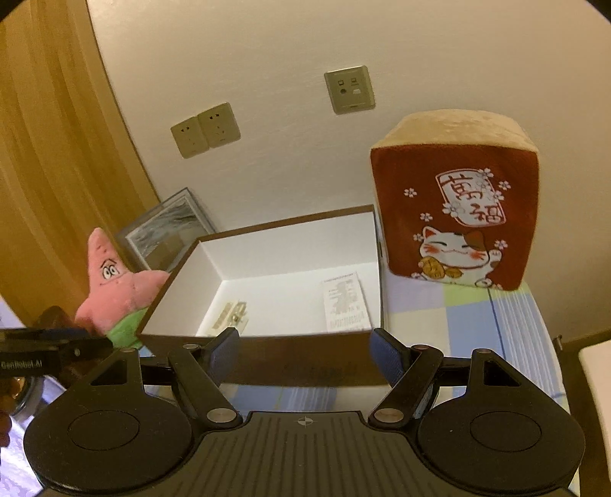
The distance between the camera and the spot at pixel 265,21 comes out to 16.1 inches.
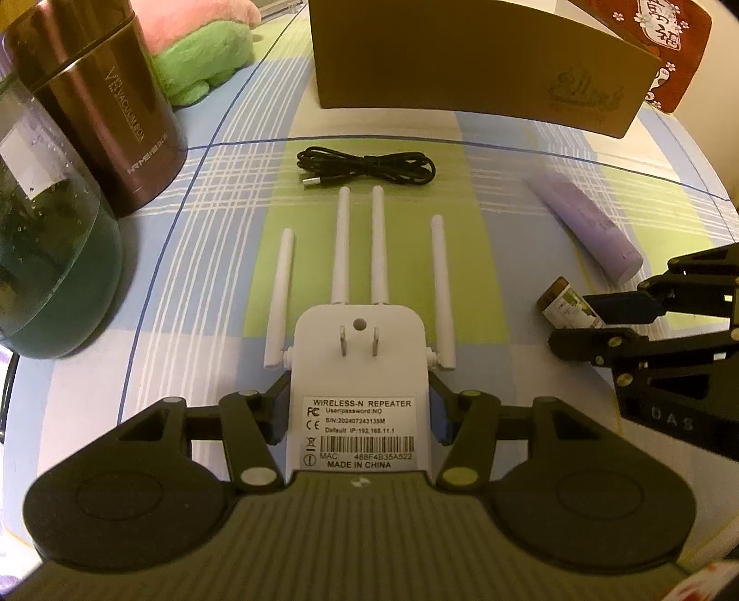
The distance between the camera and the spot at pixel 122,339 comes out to 7.1 inches.
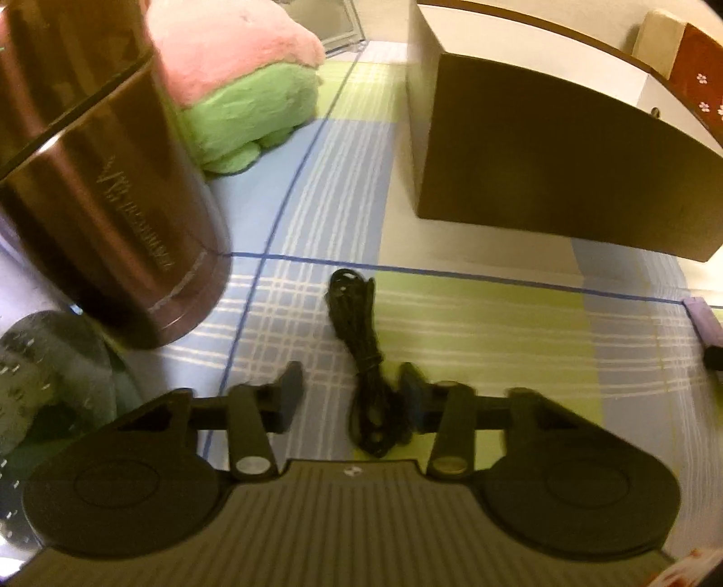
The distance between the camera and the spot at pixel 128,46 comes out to 3.1 inches.
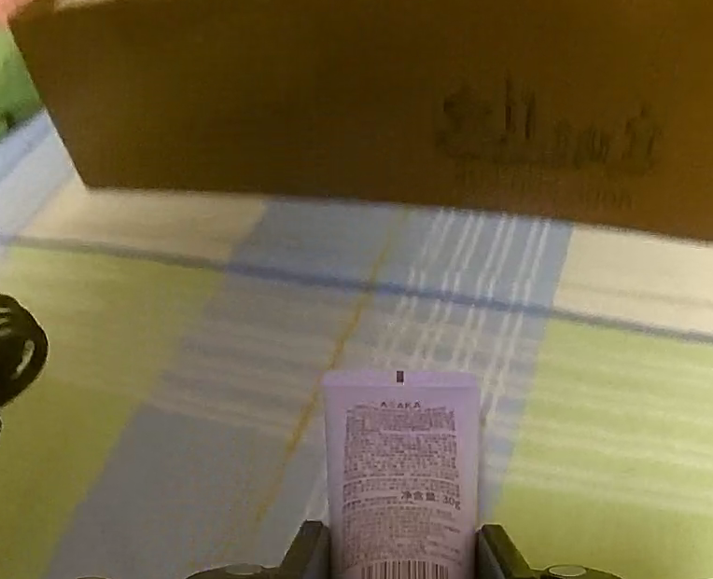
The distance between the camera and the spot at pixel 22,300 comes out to 13.1 inches.
